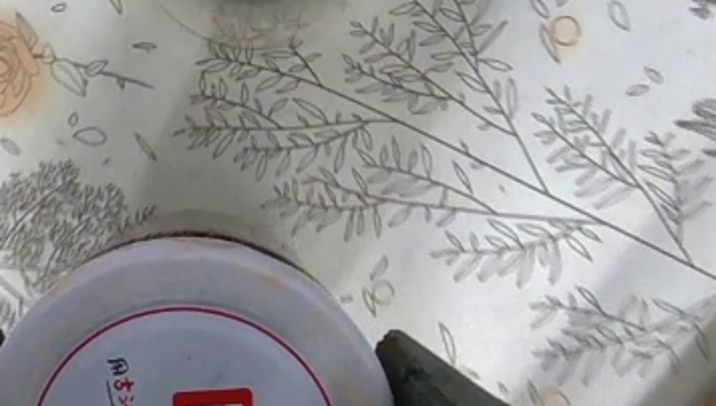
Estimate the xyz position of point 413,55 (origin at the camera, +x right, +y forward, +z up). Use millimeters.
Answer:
(13, 236, 39)

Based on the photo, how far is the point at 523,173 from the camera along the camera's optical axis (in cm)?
24.3

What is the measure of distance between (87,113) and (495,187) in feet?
0.363

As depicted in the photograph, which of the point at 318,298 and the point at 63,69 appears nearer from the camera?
the point at 318,298

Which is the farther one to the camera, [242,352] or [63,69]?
[63,69]

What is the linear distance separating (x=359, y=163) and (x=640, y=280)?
8.2cm

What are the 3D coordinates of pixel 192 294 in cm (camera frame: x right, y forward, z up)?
(-2.3, 11.9, -1.3)

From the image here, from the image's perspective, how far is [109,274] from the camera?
118 mm

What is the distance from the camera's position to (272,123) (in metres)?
0.233

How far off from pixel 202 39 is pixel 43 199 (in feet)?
0.200

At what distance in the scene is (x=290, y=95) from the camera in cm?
23.3

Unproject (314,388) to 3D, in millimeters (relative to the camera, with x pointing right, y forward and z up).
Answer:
(-6, 122, -26)

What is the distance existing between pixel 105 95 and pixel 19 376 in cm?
12.4

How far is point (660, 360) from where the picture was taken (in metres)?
0.252

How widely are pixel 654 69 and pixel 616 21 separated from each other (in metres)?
0.016

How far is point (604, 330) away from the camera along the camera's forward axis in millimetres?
249

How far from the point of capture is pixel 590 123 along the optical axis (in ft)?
0.801

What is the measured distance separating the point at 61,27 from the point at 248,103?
54mm

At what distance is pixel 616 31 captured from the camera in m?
0.243

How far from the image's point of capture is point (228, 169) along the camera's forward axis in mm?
232

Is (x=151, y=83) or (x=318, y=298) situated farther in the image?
(x=151, y=83)
